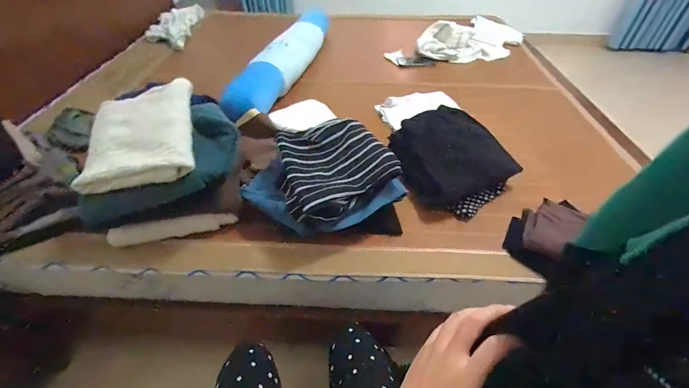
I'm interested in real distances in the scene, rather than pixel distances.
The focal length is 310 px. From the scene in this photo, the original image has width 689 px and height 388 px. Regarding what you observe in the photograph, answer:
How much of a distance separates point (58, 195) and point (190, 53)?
101.8 centimetres

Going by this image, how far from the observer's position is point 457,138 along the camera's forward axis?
0.886 m

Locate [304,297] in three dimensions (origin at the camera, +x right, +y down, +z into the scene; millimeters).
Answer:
(-128, 330, 1000)

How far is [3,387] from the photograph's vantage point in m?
0.659

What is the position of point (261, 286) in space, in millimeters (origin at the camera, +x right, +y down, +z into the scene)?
(-247, 277, 941)

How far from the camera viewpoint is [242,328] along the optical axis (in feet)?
3.111

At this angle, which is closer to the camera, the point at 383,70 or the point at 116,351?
the point at 116,351

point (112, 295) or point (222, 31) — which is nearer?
point (112, 295)

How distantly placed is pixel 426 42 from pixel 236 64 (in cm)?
97.8

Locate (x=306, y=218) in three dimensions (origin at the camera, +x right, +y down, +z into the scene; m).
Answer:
(-0.080, 0.053, 0.662)

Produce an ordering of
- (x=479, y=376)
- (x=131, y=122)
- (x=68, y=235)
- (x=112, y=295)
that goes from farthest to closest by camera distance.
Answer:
1. (x=112, y=295)
2. (x=68, y=235)
3. (x=131, y=122)
4. (x=479, y=376)

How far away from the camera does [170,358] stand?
2.854 feet

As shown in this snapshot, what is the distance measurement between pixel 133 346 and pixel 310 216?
2.037 feet

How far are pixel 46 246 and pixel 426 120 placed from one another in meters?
0.985

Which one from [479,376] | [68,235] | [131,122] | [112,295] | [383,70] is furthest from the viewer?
[383,70]

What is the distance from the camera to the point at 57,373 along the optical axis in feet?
2.399

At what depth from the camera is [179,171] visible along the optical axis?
610 mm

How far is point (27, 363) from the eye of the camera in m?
0.681

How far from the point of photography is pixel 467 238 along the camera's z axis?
0.756 meters

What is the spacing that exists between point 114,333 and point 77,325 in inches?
3.23

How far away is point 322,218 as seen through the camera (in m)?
0.668

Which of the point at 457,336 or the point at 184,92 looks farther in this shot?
the point at 184,92

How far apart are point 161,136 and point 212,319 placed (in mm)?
550
